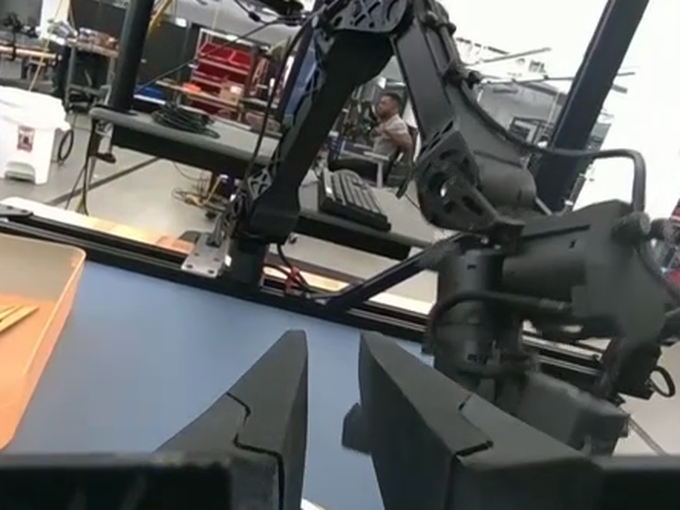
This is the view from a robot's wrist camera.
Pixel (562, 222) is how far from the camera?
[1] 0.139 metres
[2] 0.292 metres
2
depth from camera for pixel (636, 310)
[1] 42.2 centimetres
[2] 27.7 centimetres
2
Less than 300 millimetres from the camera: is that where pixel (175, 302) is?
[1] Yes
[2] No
2
